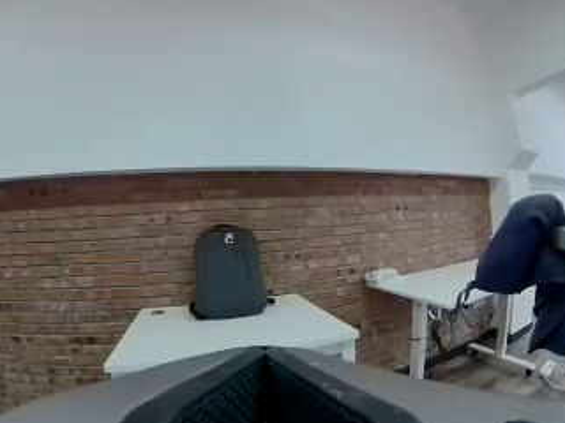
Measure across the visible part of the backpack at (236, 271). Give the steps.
Physical size ≈ 27.2 cm
Endpoints: (195, 271), (260, 271)
Size in the image = 260 − 195 = 65 px
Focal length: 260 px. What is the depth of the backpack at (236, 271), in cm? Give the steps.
Distance = focal length × physical size ÷ size in the image = 260 × 27.2 ÷ 65 = 108.8 cm
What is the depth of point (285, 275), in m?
1.37
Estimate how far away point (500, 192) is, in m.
1.68
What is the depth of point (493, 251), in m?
0.24
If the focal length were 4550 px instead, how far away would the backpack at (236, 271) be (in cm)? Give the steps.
Distance = focal length × physical size ÷ size in the image = 4550 × 27.2 ÷ 65 = 1904.0 cm
